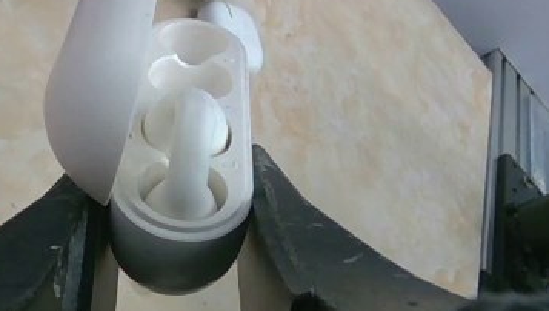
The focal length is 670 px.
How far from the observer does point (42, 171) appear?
30.1cm

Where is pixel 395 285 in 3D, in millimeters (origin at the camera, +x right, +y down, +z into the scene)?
(14, 15, 86)

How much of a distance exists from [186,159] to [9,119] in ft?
0.709

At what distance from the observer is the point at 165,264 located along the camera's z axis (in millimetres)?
112

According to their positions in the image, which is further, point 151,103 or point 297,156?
point 297,156

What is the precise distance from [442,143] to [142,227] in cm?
56.1

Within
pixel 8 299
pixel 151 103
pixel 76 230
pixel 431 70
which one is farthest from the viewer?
pixel 431 70

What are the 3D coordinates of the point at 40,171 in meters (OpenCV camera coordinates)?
(-0.109, 0.008, 0.300)

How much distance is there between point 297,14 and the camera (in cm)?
54.6

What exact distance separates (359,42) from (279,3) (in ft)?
0.344

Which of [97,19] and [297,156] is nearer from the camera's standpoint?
[97,19]

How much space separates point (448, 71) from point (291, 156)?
340mm

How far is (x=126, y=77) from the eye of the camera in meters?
0.099

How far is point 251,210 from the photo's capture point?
0.400ft

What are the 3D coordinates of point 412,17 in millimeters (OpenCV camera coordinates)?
(147, -149, 733)

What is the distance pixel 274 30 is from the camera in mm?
509

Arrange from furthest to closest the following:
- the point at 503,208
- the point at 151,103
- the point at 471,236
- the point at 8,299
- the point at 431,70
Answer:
the point at 431,70 > the point at 503,208 > the point at 471,236 > the point at 151,103 > the point at 8,299

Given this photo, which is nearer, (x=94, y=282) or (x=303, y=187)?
(x=94, y=282)

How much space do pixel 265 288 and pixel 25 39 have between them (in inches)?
10.21

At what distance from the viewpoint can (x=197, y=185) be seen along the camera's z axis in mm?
112

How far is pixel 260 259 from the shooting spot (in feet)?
0.371

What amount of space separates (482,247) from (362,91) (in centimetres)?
16.7

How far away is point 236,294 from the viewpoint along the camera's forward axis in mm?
365
